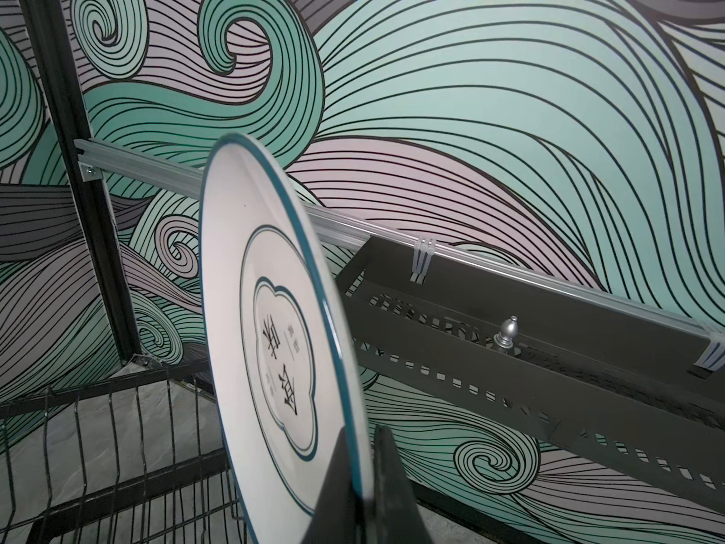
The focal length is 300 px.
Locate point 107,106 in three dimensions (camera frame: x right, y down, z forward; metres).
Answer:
(-0.366, -0.222, 0.432)

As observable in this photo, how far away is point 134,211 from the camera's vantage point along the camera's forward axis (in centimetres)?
50.5

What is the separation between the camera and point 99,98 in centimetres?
43.2

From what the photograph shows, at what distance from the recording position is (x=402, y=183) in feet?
1.126

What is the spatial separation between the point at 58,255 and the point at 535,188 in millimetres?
692

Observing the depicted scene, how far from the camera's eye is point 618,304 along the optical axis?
29.5cm

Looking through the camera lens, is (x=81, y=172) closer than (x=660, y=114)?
No

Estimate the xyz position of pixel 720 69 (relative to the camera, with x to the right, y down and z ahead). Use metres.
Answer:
(0.268, -0.142, 0.229)

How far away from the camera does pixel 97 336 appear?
0.593 metres

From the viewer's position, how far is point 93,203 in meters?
0.498

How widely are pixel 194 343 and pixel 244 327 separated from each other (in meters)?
0.492

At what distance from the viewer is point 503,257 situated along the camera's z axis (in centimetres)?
33.9

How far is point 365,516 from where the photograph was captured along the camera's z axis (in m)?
0.064

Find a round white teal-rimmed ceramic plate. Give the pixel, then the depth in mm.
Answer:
(275,330), 165 mm

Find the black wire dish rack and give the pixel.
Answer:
(82, 399)

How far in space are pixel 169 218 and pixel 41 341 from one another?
293mm

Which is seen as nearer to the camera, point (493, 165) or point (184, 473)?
point (184, 473)

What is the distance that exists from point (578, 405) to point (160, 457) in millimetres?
570

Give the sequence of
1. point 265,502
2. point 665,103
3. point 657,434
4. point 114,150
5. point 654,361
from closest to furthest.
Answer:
point 265,502 < point 657,434 < point 665,103 < point 654,361 < point 114,150
